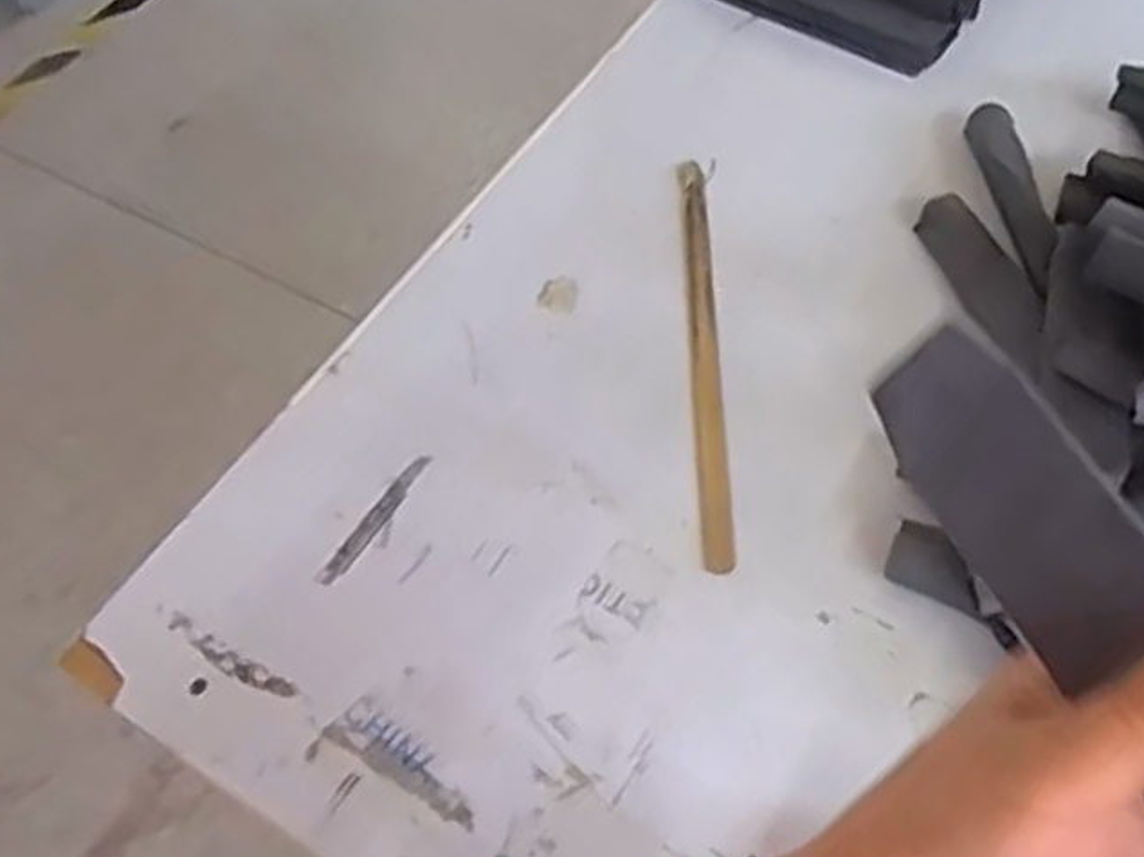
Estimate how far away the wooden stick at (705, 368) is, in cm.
67.2
